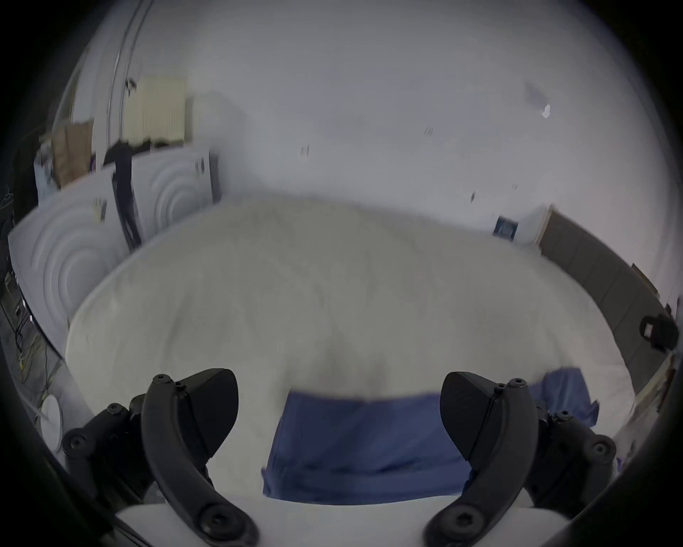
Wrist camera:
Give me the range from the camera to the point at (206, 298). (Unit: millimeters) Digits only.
370
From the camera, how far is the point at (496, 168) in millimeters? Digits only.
820
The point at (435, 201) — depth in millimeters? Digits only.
1008
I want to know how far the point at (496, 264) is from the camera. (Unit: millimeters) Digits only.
648
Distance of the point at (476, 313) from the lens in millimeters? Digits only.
415
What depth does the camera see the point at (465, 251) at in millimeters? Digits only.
703
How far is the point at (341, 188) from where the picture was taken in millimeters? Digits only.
1063
